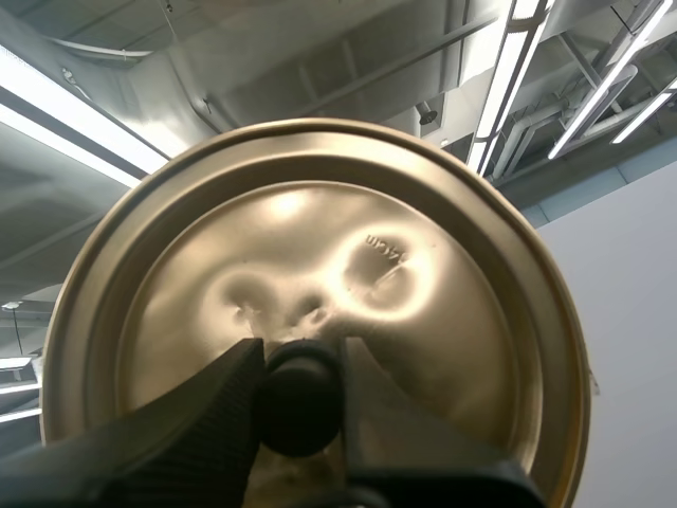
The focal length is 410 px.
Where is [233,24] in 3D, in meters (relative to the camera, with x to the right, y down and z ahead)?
(-0.428, -0.861, 1.548)

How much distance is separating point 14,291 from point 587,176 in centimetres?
530.3

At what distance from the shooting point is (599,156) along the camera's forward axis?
4462 mm

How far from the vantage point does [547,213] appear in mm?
4535

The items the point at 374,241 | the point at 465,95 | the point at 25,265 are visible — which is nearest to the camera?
the point at 374,241

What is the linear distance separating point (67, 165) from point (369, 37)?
1.44 metres

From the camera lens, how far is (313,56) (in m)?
1.78

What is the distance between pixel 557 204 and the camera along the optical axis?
14.808 feet

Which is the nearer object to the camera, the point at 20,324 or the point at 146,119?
the point at 146,119

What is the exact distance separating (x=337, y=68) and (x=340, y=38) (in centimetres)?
17.0

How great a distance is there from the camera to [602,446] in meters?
0.37

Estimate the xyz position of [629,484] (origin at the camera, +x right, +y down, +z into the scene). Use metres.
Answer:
(0.253, 0.208, 0.363)

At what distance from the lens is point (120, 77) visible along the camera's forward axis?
167.7 cm

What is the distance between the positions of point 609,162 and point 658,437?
492.7cm

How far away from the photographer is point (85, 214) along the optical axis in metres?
2.17

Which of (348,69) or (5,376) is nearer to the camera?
(348,69)

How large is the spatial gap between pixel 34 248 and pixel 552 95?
3.97 m

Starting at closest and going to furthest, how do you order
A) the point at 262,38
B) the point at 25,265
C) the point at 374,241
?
the point at 374,241, the point at 262,38, the point at 25,265

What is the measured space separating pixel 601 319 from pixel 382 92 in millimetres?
1943

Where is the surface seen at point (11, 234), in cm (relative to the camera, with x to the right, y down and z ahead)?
(-177.6, -9.0, 215.7)

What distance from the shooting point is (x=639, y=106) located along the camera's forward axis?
3.63 meters

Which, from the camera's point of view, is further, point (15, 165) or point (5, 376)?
point (5, 376)

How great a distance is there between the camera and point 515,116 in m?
3.69
